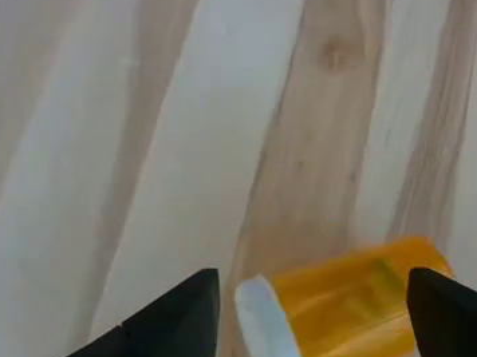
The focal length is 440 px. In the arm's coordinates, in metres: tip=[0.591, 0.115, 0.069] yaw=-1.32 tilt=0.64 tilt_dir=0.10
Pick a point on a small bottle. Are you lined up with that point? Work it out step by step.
Small bottle: pixel (322, 313)
Spot straight below the gripper: (307, 299)
Gap right in the picture: about 0.004 m
Gap up in the picture: about -0.004 m
Picture right, in the arm's axes = (cos(yaw), sin(yaw)) = (cos(-1.32), sin(-1.32)) = (0.248, -0.969)
Picture up, in the arm's axes = (-sin(yaw), cos(yaw)) = (0.969, 0.248)
Move = gap right * picture right + gap up * picture up = 0.004 * (0.248, -0.969) + (-0.004) * (0.969, 0.248) = (-0.003, -0.005) m
New position = tip + move = (0.591, 0.115) + (-0.003, -0.005) = (0.588, 0.110) m
Length of the move = sqrt((-0.003)^2 + (-0.005)^2) = 0.006 m
Lined up (within 0.02 m)? 0.006 < 0.02, so yes
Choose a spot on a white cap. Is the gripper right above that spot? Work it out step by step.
White cap: pixel (263, 320)
Spot straight below the gripper: (307, 299)
Gap right in the picture: about -0.013 m
Gap up in the picture: about -0.006 m
Picture right, in the arm's axes = (cos(yaw), sin(yaw)) = (cos(-1.32), sin(-1.32)) = (0.248, -0.969)
Picture up, in the arm's axes = (-sin(yaw), cos(yaw)) = (0.969, 0.248)
Move = gap right * picture right + gap up * picture up = -0.013 * (0.248, -0.969) + (-0.006) * (0.969, 0.248) = (-0.009, 0.011) m
New position = tip + move = (0.591, 0.115) + (-0.009, 0.011) = (0.582, 0.126) m
Length of the move = sqrt((-0.009)^2 + 0.011^2) = 0.014 m
Lined up (within 0.02 m)? 0.014 < 0.02, so yes
